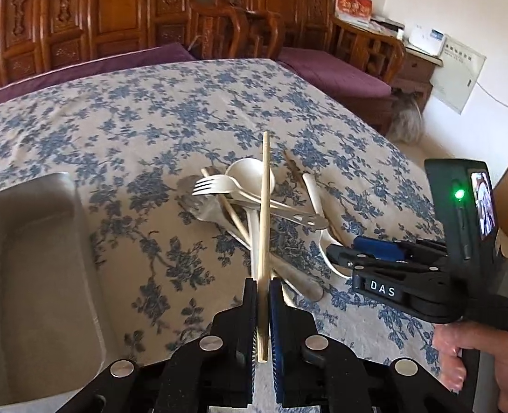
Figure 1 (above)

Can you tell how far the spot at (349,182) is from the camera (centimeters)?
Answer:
38.1 centimetres
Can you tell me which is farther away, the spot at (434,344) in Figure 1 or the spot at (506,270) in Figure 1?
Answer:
the spot at (434,344) in Figure 1
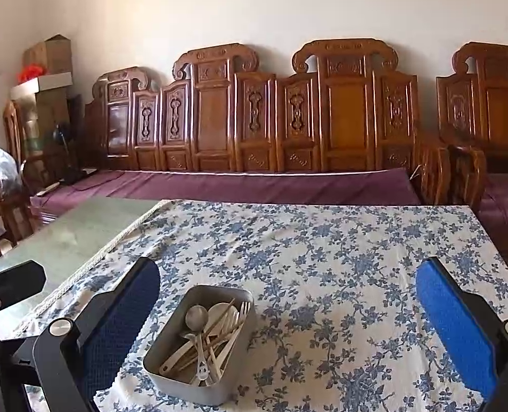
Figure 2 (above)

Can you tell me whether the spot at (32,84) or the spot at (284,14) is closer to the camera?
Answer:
the spot at (284,14)
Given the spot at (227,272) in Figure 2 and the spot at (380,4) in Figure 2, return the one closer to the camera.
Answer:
the spot at (227,272) in Figure 2
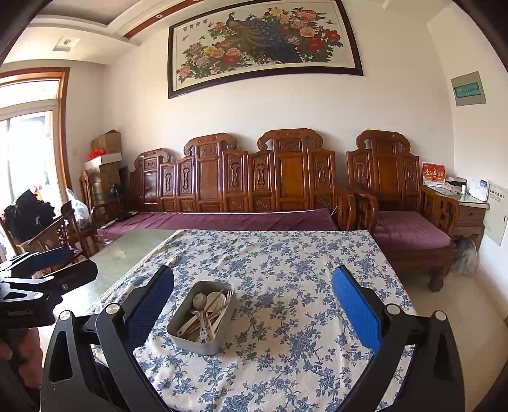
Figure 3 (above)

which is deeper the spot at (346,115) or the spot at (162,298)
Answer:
the spot at (346,115)
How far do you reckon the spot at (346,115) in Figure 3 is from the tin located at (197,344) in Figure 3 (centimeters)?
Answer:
170.0 centimetres
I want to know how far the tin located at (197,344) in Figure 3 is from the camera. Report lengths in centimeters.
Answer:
32.6 centimetres
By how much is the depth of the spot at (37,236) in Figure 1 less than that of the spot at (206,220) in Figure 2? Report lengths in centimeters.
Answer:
67.8 centimetres
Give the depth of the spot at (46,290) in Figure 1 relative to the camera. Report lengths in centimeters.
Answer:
20.5 centimetres
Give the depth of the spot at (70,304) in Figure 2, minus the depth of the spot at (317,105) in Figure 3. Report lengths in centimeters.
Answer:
-75.8 centimetres
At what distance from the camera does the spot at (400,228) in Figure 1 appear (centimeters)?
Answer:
32.9 centimetres
